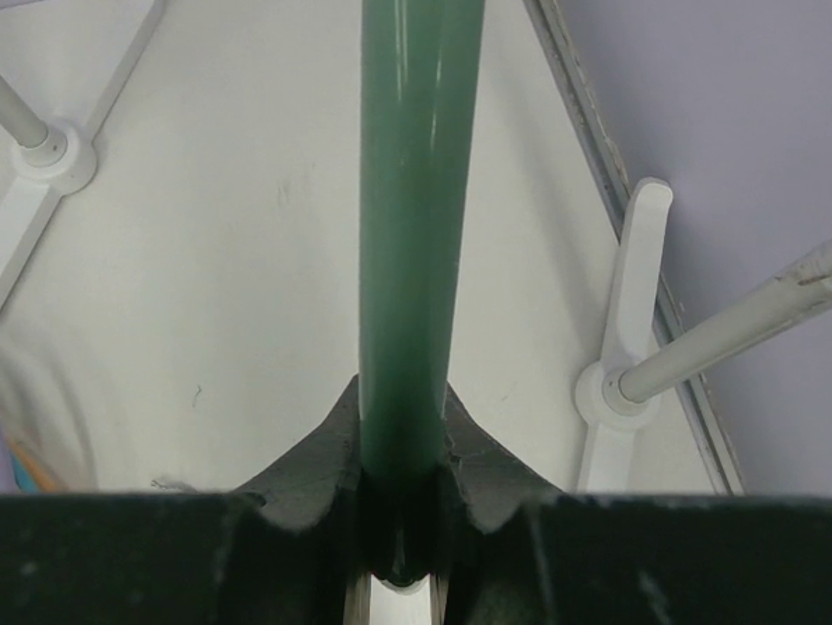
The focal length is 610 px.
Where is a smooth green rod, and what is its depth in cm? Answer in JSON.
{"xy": [423, 11], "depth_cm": 6.4}
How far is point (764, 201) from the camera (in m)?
0.408
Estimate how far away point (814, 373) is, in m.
0.403
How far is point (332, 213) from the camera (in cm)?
50.7
